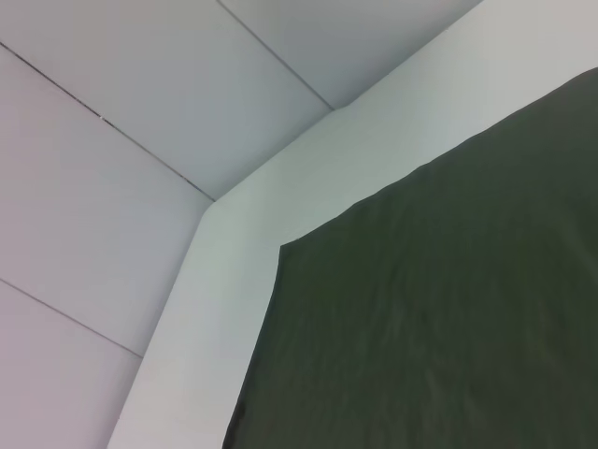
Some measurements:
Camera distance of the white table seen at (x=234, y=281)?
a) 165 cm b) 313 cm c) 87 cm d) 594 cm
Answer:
c
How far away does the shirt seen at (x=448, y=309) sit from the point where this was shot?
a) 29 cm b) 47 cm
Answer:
b
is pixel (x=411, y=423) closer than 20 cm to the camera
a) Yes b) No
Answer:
b
